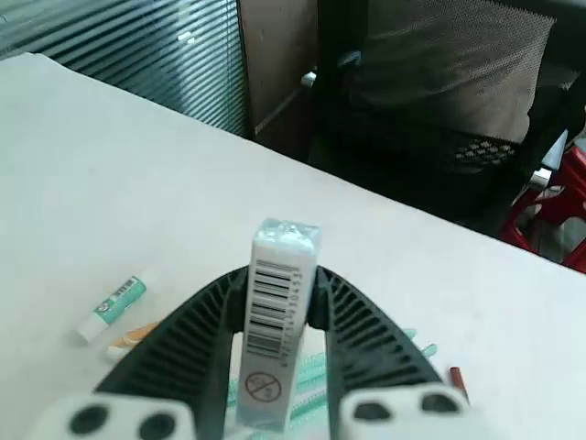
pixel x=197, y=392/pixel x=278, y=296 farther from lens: Pixel x=278, y=296.
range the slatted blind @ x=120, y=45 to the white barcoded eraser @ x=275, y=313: 104 cm.
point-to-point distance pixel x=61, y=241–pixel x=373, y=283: 34 cm.
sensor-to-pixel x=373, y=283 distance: 46 cm.
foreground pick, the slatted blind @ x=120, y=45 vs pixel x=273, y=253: Pixel x=273, y=253.
